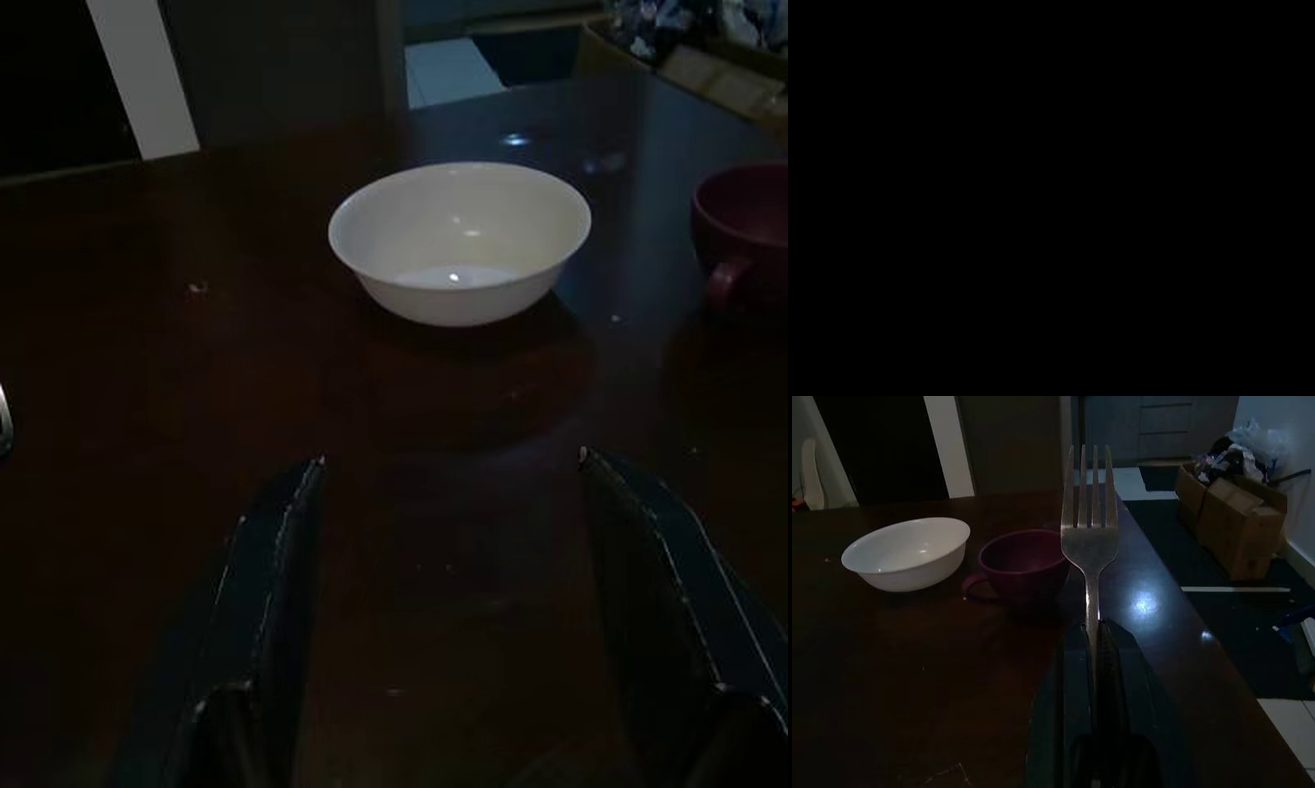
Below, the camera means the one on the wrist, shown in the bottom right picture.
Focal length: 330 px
Query: How far is the upright steel fork at <1090, 551> from the point at <1206, 698>?
Result: My estimate is 182 millimeters.
Query: Verify: the point at <933, 523> has smaller depth from the camera than the upright steel fork at <1090, 551>. Write 1 for yes and 0 for no.
Result: 0
Query: Is the point at <1067, 508> nearer the camera than the point at <1013, 697> is? Write 1 for yes and 0 for no.
Result: 1
Query: camera to the point at <1206, 698> longer than camera to the point at <1106, 541>? Write 1 for yes and 0 for no.
Result: 1
Query: Determine whether the point at <864, 545> or the point at <929, 728> is closer to the camera.
Result: Pretty sure it's the point at <929, 728>.
Query: Estimate the true distance between the point at <1067, 508> and the point at <1106, 541>.
Result: Around 23 millimeters, point to point.
Query: Estimate the real-world distance between the point at <929, 728> and the point at <1013, 697>.
Result: Somewhere around 66 millimeters.
